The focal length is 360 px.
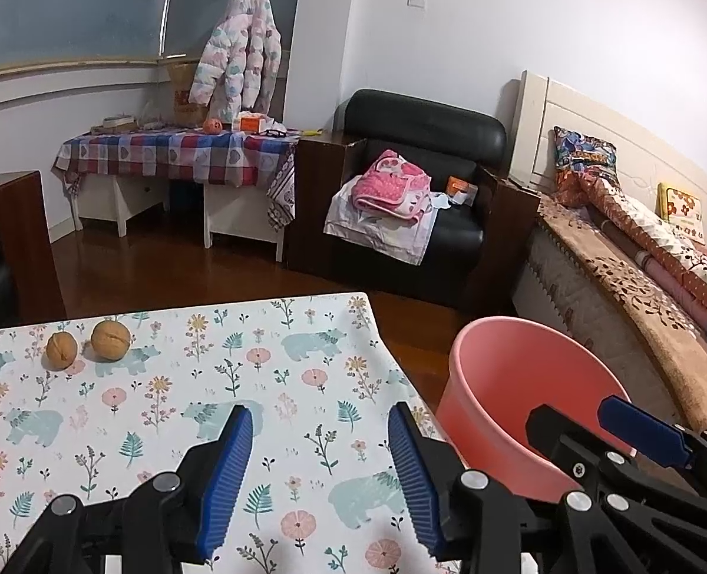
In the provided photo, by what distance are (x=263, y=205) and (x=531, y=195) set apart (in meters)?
1.02

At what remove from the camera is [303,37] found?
1544 millimetres

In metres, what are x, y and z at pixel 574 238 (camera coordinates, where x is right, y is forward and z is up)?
(0.700, 0.994, 0.169)

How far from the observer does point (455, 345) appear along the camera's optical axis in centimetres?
32.4

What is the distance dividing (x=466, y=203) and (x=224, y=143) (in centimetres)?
100.6

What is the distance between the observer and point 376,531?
0.20 m

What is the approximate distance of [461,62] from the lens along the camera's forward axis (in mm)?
1579

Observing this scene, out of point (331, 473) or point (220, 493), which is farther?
point (331, 473)

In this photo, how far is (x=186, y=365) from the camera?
0.29 meters

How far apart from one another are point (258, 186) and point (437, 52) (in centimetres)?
118.7

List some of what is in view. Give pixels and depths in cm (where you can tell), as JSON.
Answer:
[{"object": "bench", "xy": [31, 453], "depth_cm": 17.1}, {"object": "black armchair", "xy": [420, 205], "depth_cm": 125.0}, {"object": "bed", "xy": [680, 299]}, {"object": "bucket", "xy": [496, 387], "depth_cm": 42.6}]

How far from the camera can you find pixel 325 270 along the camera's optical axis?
1.45 m

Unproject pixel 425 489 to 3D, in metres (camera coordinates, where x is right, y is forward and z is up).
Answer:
(0.018, 0.077, -0.048)

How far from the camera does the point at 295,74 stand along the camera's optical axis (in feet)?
5.41

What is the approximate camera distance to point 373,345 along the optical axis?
35.4 centimetres

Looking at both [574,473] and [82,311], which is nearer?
[574,473]

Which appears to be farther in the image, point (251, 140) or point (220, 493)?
point (251, 140)

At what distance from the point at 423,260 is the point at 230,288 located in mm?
730
